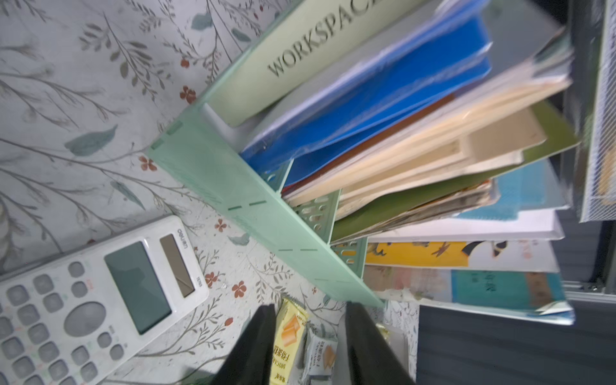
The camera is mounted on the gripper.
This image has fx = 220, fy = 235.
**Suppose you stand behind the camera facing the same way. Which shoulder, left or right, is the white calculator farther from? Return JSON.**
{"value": "right"}

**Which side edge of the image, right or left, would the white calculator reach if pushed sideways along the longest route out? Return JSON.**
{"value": "right"}

